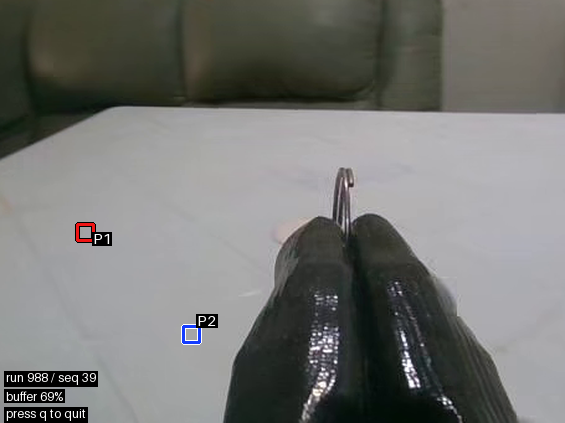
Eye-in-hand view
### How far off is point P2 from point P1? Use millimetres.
about 166 millimetres

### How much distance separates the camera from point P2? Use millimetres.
about 257 millimetres

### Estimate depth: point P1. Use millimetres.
about 379 millimetres

